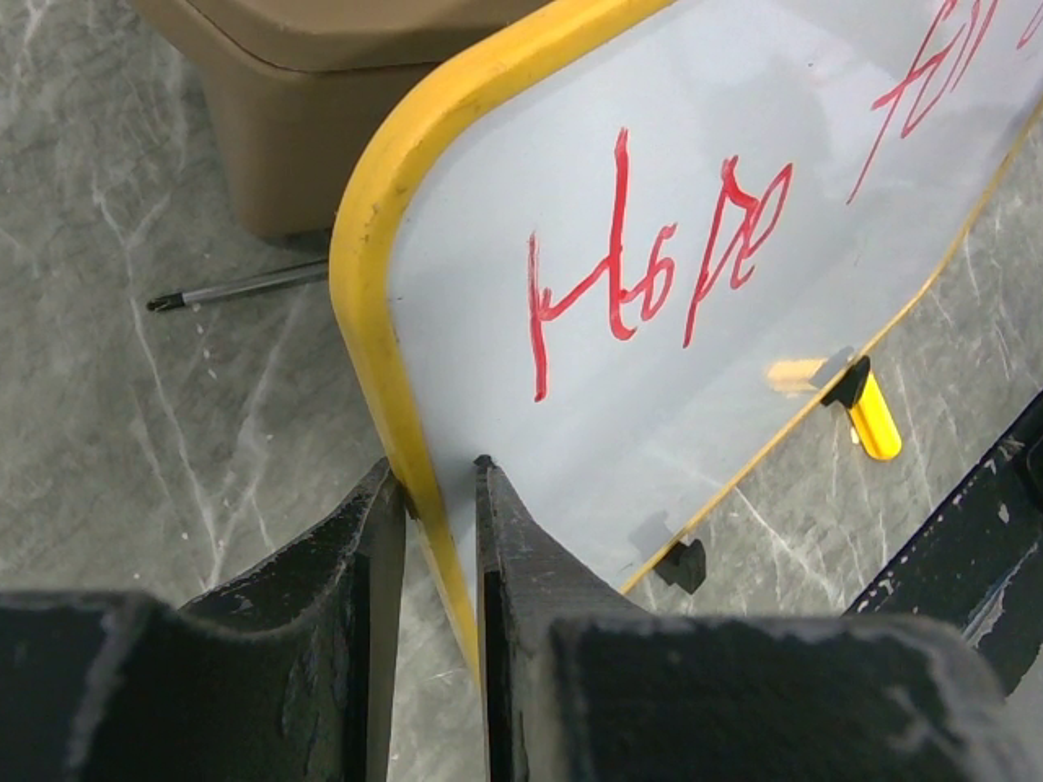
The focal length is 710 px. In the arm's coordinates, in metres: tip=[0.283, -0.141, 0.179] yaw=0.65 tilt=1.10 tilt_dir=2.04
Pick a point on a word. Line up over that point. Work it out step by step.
Word: pixel (649, 289)
Going straight down, the gripper lands at: (443, 477)
Gap right in the image ≈ 0.037 m
Gap up in the image ≈ 0.039 m
Image right, in the arm's axes = (cos(yaw), sin(yaw)) = (cos(0.65), sin(0.65)) = (0.796, 0.605)
Image up, in the arm's axes = (-sin(yaw), cos(yaw)) = (-0.605, 0.796)
Move = gap right × image right + gap up × image up = 0.037 × (0.796, 0.605) + 0.039 × (-0.605, 0.796) = (0.006, 0.053) m
Target = tip + move = (0.283, -0.141) + (0.006, 0.053) = (0.289, -0.088) m
Length of the move = √(0.006² + 0.053²) = 0.053 m
Lined up to begin with (within 0.02 m)? 0.053 ≥ 0.02, so no
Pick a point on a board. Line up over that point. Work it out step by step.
Board: pixel (664, 196)
Going straight down, the gripper lands at: (443, 477)
Gap right in the image ≈ 0.029 m
Gap up in the image ≈ 0.050 m
Image right, in the arm's axes = (cos(yaw), sin(yaw)) = (cos(0.65), sin(0.65)) = (0.796, 0.605)
Image up, in the arm's axes = (-sin(yaw), cos(yaw)) = (-0.605, 0.796)
Move = gap right × image right + gap up × image up = 0.029 × (0.796, 0.605) + 0.050 × (-0.605, 0.796) = (-0.007, 0.057) m
Target = tip + move = (0.283, -0.141) + (-0.007, 0.057) = (0.276, -0.084) m
Length of the move = √((-0.007)² + 0.057²) = 0.057 m
Lined up to begin with (within 0.02 m)? 0.057 ≥ 0.02, so no
